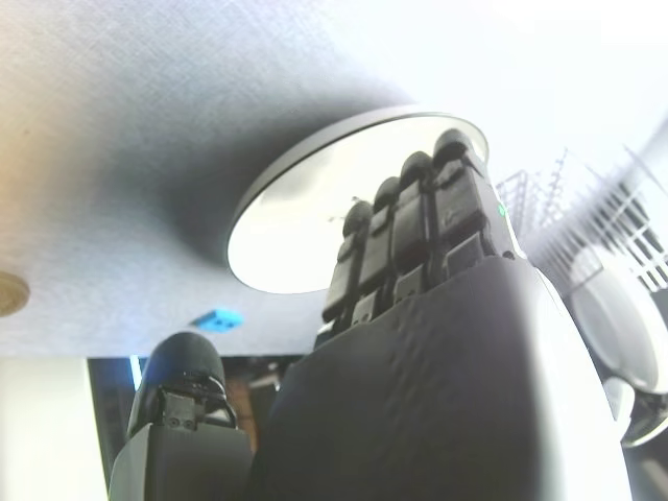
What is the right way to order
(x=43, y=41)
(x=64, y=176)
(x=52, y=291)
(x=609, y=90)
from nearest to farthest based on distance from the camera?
(x=43, y=41) < (x=64, y=176) < (x=52, y=291) < (x=609, y=90)

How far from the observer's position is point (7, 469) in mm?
371

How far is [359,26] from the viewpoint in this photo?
0.151 m

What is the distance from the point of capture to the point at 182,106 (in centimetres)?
14.3

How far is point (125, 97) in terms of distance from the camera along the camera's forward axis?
12.9 centimetres

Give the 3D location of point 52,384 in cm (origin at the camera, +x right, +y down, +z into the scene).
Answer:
(-40.3, 15.6, 44.4)

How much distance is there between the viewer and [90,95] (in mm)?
122

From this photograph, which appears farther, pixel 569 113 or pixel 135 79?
pixel 569 113

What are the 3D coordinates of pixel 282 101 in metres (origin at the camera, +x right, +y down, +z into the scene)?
(-0.036, -0.079, 0.164)

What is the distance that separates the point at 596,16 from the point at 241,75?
223mm

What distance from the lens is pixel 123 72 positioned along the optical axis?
122 millimetres

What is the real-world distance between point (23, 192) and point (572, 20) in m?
0.302

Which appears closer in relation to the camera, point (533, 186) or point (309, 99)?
point (309, 99)

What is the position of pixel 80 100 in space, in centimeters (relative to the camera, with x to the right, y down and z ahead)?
(-10.0, -6.0, 12.2)

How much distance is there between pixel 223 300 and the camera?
0.308 metres

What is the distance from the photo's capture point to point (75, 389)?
0.461m

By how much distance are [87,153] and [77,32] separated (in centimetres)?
5.0

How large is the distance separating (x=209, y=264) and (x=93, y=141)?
0.124m

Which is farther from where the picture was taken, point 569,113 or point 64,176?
point 569,113

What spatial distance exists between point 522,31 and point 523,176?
173 mm

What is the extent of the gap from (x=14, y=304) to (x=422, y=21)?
0.259 m

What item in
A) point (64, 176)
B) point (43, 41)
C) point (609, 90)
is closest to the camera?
point (43, 41)

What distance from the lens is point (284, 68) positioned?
151 millimetres
